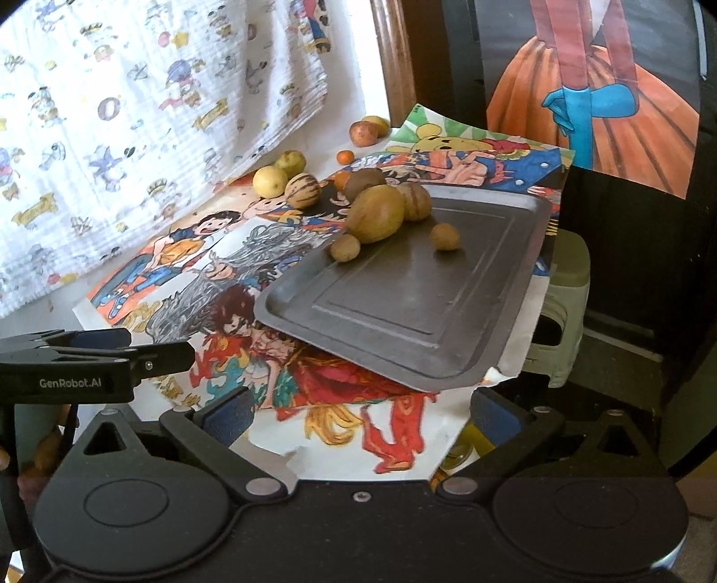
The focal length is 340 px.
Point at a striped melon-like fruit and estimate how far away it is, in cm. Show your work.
Pixel: (303, 191)
Opposite edges: (289, 206), (315, 177)
Size in the image = sqrt((315 - 289)**2 + (206 - 177)**2) = 39 px
Physical size ~ 5.3 cm
Distance from the camera = focal length * physical size / size in the image = 340 * 5.3 / 39 = 46.2 cm
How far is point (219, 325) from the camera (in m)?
0.27
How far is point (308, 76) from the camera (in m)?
0.54
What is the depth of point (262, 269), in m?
0.34
